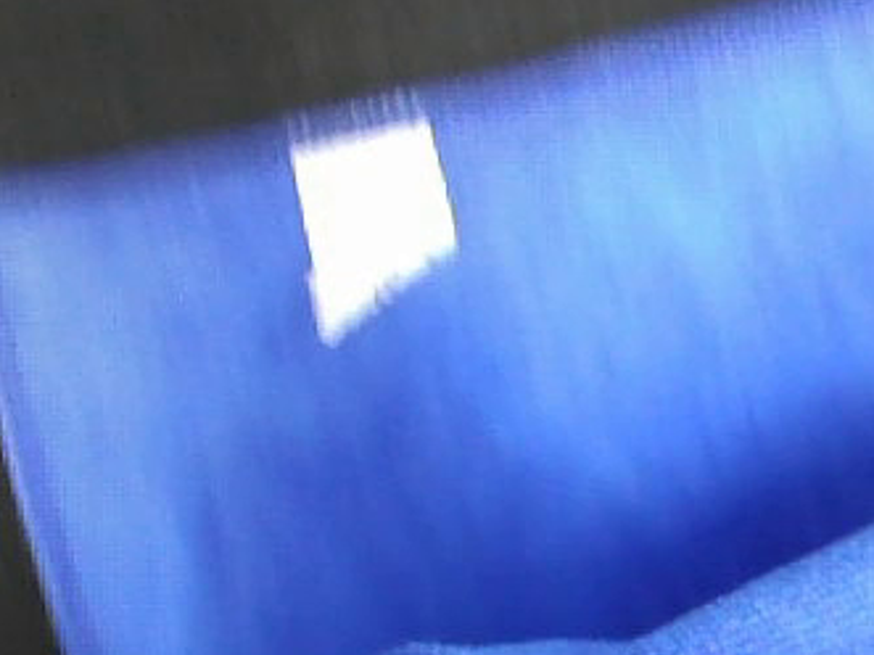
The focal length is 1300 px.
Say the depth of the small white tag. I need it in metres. approximately 0.231 metres
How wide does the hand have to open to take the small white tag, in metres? approximately 0.025 metres
